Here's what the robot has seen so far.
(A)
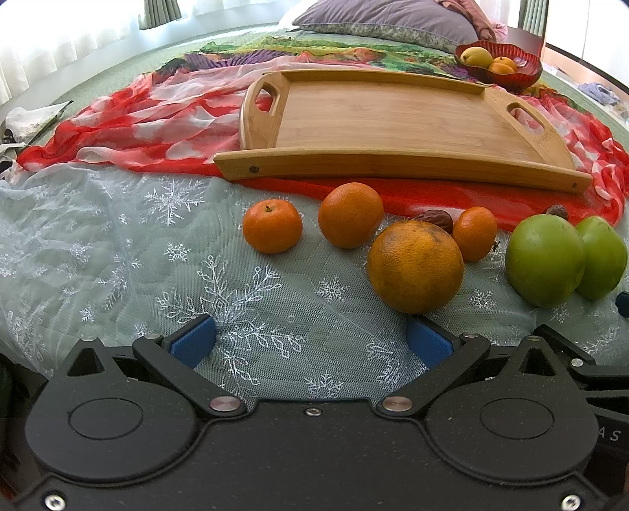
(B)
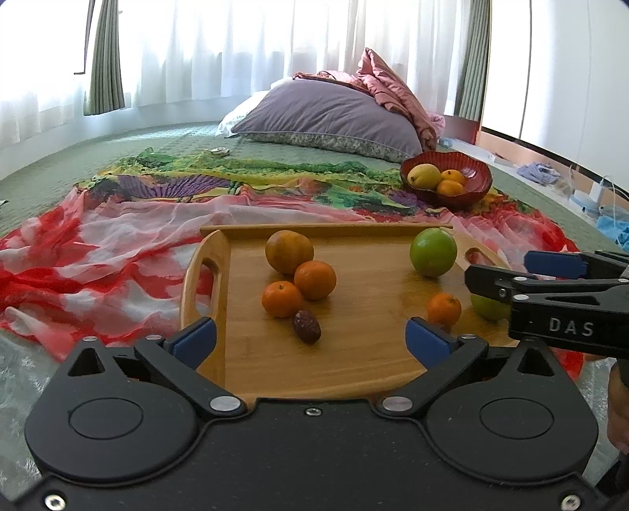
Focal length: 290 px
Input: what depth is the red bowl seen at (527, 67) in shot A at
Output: 0.435 metres.
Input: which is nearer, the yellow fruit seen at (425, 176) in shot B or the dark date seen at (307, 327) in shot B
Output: The dark date.
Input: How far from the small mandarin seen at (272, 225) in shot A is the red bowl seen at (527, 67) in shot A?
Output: 0.700 metres.
